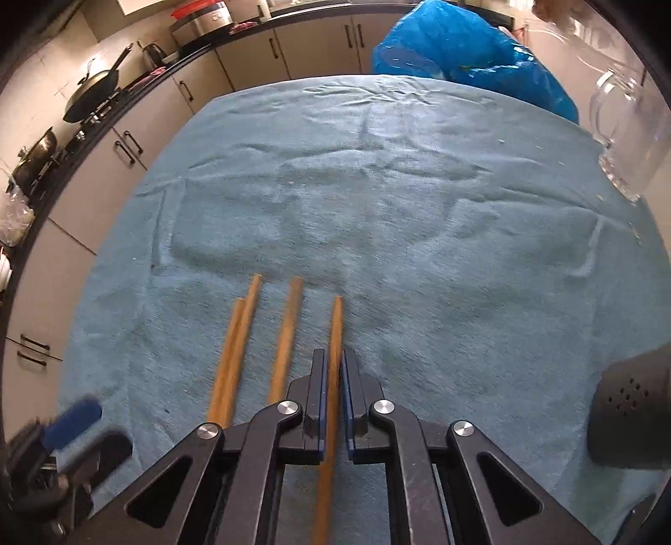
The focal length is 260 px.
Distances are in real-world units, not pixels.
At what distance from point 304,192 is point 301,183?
1.1cm

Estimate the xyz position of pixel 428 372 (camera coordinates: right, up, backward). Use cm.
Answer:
(4.9, -4.1, -11.8)

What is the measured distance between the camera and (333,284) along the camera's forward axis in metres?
0.145

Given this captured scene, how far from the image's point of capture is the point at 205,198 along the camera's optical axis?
0.198 m

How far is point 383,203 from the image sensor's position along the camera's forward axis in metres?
0.162

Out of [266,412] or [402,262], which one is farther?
[402,262]

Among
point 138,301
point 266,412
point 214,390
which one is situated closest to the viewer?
point 266,412

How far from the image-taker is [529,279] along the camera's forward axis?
12.5cm

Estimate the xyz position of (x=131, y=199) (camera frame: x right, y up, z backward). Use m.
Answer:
(-0.248, 0.114, -0.233)

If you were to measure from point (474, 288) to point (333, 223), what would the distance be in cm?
9.5

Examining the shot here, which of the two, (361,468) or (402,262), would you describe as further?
(402,262)

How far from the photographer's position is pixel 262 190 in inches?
7.35

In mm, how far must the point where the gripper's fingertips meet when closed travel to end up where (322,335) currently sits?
15

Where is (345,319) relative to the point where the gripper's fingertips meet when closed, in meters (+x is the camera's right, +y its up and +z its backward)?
(0.007, 0.022, -0.007)

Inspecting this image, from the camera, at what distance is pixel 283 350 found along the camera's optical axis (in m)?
0.133

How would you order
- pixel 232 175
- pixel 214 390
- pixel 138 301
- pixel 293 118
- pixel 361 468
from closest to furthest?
pixel 361 468 → pixel 214 390 → pixel 138 301 → pixel 232 175 → pixel 293 118

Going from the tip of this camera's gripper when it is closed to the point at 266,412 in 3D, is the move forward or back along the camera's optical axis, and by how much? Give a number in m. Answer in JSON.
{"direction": "back", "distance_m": 0.055}

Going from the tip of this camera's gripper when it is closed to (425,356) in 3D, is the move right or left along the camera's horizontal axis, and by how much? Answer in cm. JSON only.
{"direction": "right", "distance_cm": 4.7}

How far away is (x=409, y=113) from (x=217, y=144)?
208 mm

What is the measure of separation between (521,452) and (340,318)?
13.1 cm

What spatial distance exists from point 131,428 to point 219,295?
0.417 ft

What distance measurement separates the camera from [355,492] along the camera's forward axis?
0.099 m

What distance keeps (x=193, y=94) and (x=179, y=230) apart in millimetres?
1181

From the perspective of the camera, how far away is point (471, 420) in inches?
4.09

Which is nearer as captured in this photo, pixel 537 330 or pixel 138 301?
pixel 537 330

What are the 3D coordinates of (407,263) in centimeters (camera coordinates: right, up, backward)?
(4.4, 1.6, -14.2)

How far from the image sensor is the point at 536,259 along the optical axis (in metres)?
0.128
